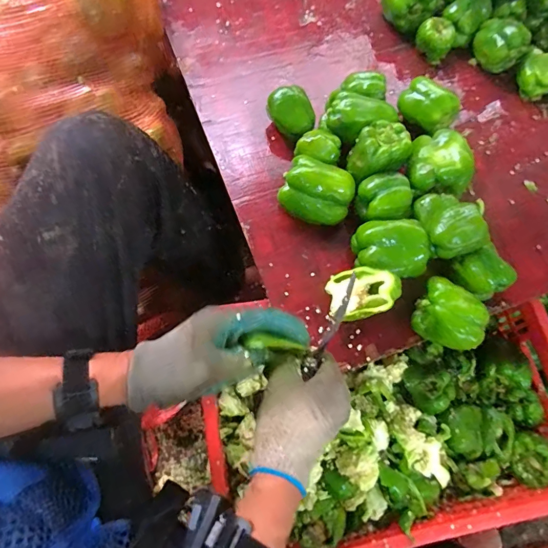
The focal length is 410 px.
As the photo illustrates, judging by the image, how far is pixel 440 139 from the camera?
555 mm

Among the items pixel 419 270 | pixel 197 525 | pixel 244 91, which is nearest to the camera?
pixel 197 525

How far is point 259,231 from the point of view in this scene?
22.25 inches

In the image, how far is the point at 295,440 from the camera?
0.382 meters

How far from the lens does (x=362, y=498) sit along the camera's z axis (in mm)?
530

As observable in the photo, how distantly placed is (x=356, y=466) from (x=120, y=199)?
0.423 m

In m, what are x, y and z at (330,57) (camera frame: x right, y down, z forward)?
(0.093, -0.358, 0.677)

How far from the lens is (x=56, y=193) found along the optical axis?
0.416 meters

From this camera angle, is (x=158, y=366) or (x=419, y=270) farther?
(x=419, y=270)

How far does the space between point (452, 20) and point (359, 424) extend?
2.127 feet

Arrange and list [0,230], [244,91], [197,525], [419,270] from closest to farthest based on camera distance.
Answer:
[197,525] → [0,230] → [419,270] → [244,91]

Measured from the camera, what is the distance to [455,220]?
0.477 m

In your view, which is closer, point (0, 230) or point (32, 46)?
point (0, 230)

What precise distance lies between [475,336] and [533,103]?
44.9cm

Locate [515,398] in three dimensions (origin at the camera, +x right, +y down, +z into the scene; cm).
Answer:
(36.9, 18.9, 62.4)

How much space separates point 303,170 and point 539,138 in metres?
0.407

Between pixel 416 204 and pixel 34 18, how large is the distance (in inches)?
21.80

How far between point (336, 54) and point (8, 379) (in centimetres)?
65.4

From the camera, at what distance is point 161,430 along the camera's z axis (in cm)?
77.5

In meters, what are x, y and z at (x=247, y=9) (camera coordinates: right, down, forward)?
(-0.045, -0.455, 0.704)

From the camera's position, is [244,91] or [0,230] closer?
[0,230]

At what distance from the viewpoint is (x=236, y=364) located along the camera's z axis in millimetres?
389

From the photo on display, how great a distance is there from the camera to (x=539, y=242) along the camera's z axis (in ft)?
1.910
